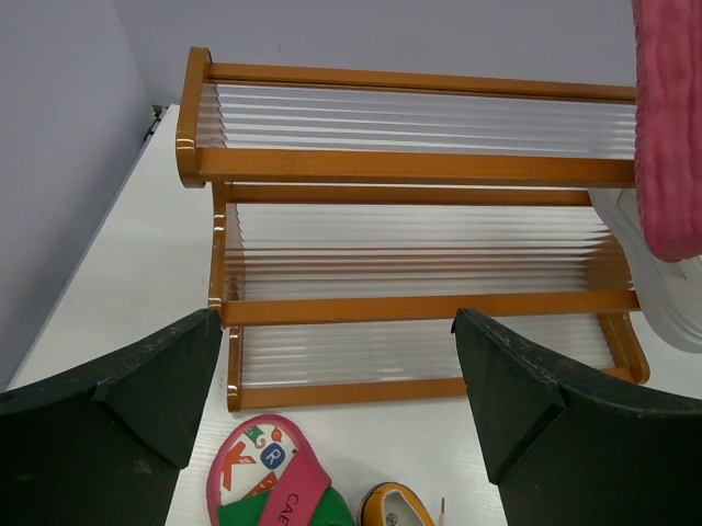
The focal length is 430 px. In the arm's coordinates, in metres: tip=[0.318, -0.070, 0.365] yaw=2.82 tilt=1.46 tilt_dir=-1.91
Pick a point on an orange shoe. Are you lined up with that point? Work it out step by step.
Orange shoe: at (391, 504)
Spot straight below the gripper: (304, 456)
Gap right in the picture ≈ 0.080 m
Gap up in the picture ≈ -0.039 m
Picture right, in the arm's axes = (cos(yaw), sin(yaw)) = (cos(2.82), sin(2.82)) = (-0.949, 0.316)
Picture up, in the arm's axes = (-sin(yaw), cos(yaw)) = (-0.316, -0.949)
Move = gap right × picture right + gap up × picture up = 0.080 × (-0.949, 0.316) + (-0.039) × (-0.316, -0.949) = (-0.064, 0.062) m
Goal = tip + move = (0.318, -0.070) + (-0.064, 0.062) = (0.254, -0.008) m
Length of the move = √((-0.064)² + 0.062²) = 0.089 m
Lined up (within 0.02 m)? 0.089 ≥ 0.02, so no
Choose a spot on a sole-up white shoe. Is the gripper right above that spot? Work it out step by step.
Sole-up white shoe: at (669, 287)
Spot straight below the gripper: (304, 456)
Gap right in the picture ≈ 0.302 m
Gap up in the picture ≈ 0.115 m
Picture right, in the arm's axes = (cos(yaw), sin(yaw)) = (cos(2.82), sin(2.82)) = (-0.949, 0.316)
Picture up, in the arm's axes = (-sin(yaw), cos(yaw)) = (-0.316, -0.949)
Move = gap right × picture right + gap up × picture up = 0.302 × (-0.949, 0.316) + 0.115 × (-0.316, -0.949) = (-0.323, -0.014) m
Goal = tip + move = (0.318, -0.070) + (-0.323, -0.014) = (-0.005, -0.084) m
Length of the move = √((-0.323)² + (-0.014)²) = 0.323 m
Lined up (within 0.02 m)? 0.323 ≥ 0.02, so no
